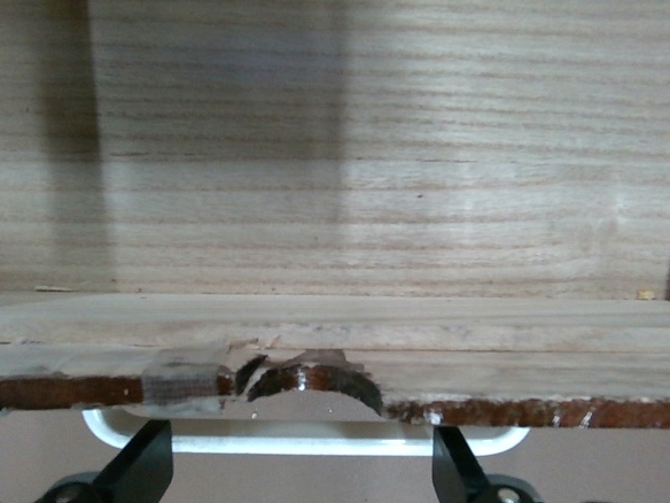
**Question:** hmm, the wooden box @ (437, 190)... left of my hand or right? Reply in plain English.
**Answer:** The answer is right.

**Question:** The wooden box @ (437, 190): how far in front of the fingers, along the direction the hand points? Reply in plain English.
**Answer:** 0.8 inches more.

**Question:** Determine the vertical component, in the gripper camera image, of the wooden box @ (437, 190)'s offset from the gripper's pointing line. Reply in plain English.
**Answer:** Offset is 3.8 inches up.

